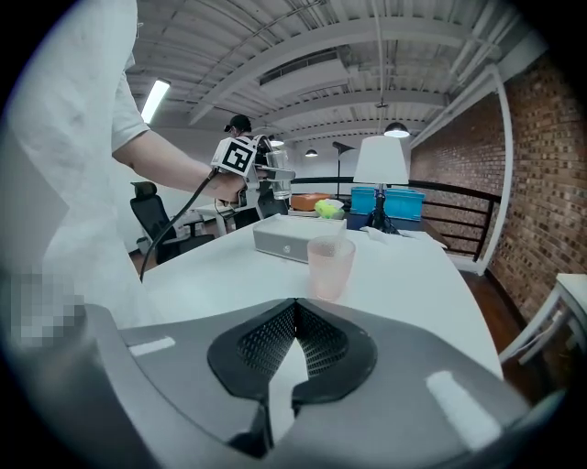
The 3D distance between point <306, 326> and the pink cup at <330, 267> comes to 12.2 cm.
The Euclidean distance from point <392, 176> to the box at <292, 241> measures 40.6 cm.
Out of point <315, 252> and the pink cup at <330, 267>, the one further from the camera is point <315, 252>.
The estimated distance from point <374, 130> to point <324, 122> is 177.9 cm.
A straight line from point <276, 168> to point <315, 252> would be 24.1 cm long.
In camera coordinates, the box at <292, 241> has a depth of 34.1 cm.
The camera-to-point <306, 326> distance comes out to 8.4 cm.
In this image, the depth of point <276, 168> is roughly 34.2 cm.
